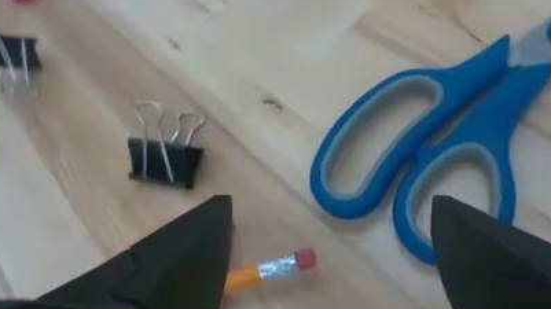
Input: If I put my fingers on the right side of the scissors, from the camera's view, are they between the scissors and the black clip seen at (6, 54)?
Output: no
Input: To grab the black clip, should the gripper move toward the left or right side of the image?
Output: left
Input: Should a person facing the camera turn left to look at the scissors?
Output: yes
